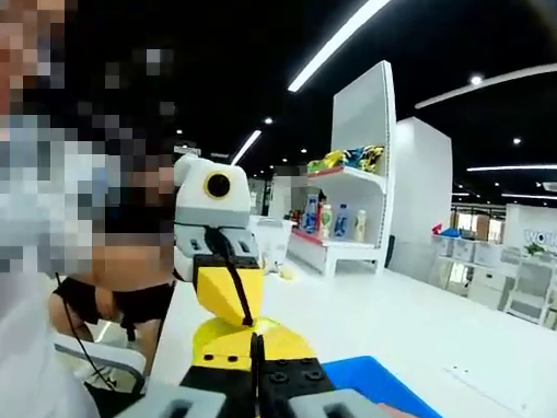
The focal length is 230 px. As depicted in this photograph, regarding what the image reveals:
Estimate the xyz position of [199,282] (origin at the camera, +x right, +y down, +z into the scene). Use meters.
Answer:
(-0.053, 0.050, 0.144)

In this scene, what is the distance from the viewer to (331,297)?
2.579ft

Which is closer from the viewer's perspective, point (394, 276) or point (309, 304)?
point (309, 304)

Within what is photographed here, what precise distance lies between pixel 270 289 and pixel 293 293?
8.8cm

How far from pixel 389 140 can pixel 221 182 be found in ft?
4.057

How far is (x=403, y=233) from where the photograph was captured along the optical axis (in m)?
2.574

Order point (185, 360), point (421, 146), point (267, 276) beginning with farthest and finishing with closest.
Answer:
point (421, 146)
point (267, 276)
point (185, 360)

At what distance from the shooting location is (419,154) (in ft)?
8.466

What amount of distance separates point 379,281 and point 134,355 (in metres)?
1.052

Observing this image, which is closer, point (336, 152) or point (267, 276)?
point (267, 276)

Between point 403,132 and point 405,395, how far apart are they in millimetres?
3206

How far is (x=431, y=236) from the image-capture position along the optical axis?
234.9cm

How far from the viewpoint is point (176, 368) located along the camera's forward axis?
0.303 metres

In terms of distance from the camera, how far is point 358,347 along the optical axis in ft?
1.460

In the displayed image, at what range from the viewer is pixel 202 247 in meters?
0.182

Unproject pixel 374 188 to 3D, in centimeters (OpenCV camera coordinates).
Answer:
(54.3, -11.8, 122.4)

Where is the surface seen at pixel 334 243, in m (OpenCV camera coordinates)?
(0.268, 0.163, 1.078)

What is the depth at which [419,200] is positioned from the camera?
2.552 m

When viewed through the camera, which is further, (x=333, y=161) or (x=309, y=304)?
(x=333, y=161)

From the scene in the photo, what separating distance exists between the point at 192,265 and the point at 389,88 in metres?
1.504

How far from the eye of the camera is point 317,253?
3.767 ft

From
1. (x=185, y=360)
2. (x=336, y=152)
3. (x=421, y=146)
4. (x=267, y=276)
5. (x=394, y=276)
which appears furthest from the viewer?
(x=421, y=146)

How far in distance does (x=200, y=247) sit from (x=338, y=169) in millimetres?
1046
